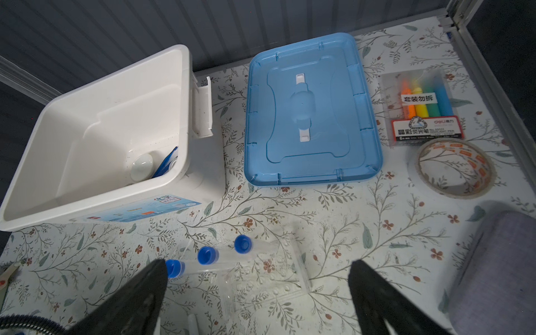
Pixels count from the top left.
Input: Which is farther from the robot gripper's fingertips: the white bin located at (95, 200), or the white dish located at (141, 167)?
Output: white dish
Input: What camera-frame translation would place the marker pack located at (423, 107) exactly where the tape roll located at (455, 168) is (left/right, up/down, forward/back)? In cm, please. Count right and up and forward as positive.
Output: +2.2, -9.7, -3.0
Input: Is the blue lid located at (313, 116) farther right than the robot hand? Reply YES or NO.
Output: YES.
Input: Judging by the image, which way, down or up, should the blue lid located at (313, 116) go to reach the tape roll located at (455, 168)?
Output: down
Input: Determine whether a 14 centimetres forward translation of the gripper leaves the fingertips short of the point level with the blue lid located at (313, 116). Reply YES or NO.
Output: YES.
